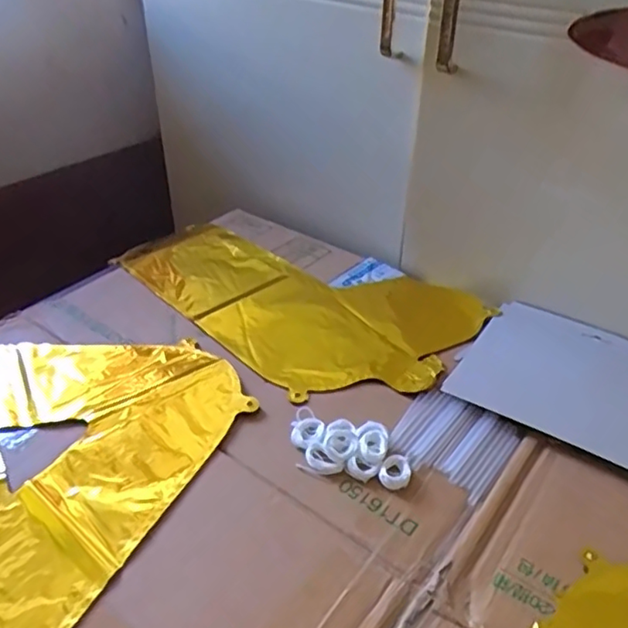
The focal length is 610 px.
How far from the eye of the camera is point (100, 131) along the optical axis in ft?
4.398

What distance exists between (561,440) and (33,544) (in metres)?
0.405

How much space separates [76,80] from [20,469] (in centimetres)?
93.2

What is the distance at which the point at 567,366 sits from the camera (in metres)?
0.562

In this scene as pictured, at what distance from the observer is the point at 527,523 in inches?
17.12

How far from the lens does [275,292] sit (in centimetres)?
66.5

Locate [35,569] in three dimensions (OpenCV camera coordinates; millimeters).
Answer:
(-182, 167, 397)

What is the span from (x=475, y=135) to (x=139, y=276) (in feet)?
1.312

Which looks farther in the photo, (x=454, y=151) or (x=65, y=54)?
(x=65, y=54)

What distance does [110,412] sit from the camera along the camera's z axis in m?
0.508

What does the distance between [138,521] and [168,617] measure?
74 mm

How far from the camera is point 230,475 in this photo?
0.461 m

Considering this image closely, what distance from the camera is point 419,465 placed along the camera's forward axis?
1.549ft

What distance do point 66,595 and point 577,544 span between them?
33.9 cm

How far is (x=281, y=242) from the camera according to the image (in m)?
0.762

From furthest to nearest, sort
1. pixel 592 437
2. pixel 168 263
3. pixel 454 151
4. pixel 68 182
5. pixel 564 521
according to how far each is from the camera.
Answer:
pixel 68 182
pixel 168 263
pixel 454 151
pixel 592 437
pixel 564 521

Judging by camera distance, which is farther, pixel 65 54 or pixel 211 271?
pixel 65 54

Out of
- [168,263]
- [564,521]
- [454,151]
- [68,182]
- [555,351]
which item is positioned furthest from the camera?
[68,182]

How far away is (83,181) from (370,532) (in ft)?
2.726

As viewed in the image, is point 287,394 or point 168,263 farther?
point 168,263

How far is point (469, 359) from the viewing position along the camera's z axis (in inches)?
22.43

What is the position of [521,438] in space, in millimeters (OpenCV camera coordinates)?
(171, 103, 501)

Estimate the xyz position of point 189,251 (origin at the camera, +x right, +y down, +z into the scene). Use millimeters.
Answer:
(-148, -74, 722)
